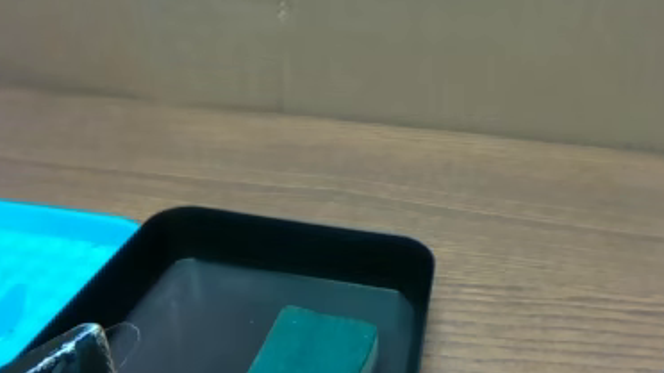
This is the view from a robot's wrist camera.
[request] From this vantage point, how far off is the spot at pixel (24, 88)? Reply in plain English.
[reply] I'd say 70.0 cm.
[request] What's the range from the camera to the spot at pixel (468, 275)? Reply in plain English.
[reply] Approximately 40.8 cm.
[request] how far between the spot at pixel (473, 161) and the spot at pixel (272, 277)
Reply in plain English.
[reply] It's about 25.6 cm.
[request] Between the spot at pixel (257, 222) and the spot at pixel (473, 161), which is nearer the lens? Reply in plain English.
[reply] The spot at pixel (257, 222).
